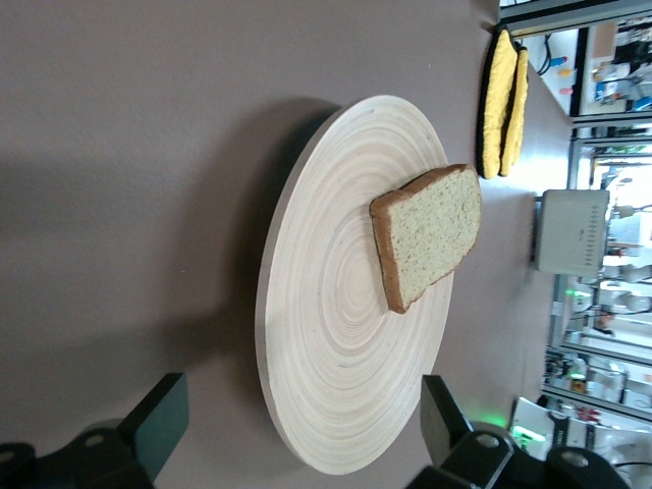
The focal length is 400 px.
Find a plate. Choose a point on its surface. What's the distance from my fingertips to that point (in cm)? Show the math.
Where the fingertips would meet: pixel (304, 398), depth: about 16.4 cm
Plate: pixel (336, 335), depth: about 32.7 cm
Ahead = object depth - fingertip depth = 32.7 - 16.4 = 16.3 cm
Right of the fingertips: about 1.6 cm
Down from the fingertips: about 0.9 cm
Straight-line distance = sqrt(ahead^2 + right^2 + down^2) = sqrt(16.3^2 + 1.6^2 + 0.9^2) = 16.4 cm
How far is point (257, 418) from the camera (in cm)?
28.2
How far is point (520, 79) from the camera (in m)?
0.695
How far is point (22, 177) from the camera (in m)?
0.155
